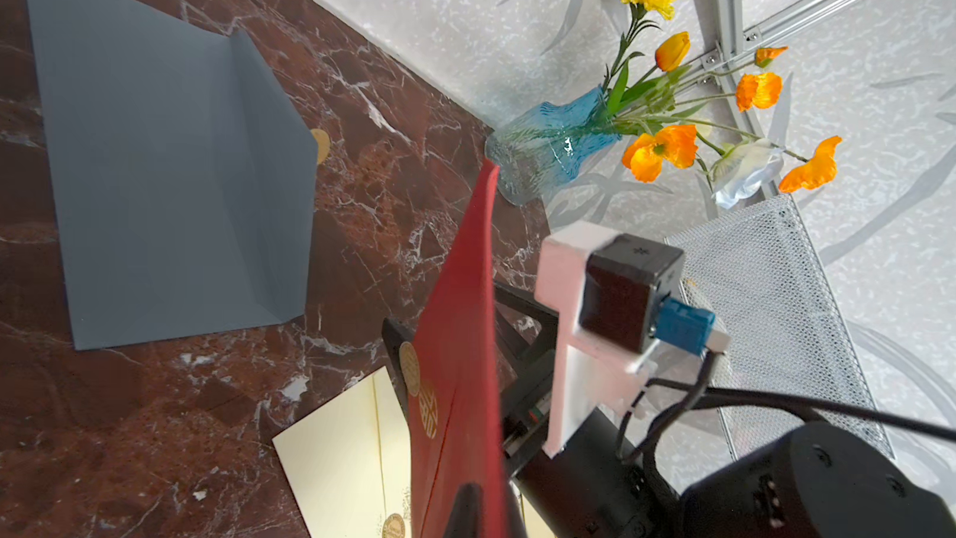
(1) Down or up in the picture: which way must the paper seen at (182, 148) go to end up at the gold seal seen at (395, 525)?
Solution: down
(2) Direction in the image for moving the cream envelope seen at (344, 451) to the paper seen at (182, 148)? Answer up or down.
Solution: up
(3) left or right: which way should the paper seen at (182, 148) move to be centred horizontally in the shot?
Solution: right
(4) Left or right: which way does the cream envelope travel to reach the paper seen at (182, 148) in this shot?
Solution: left
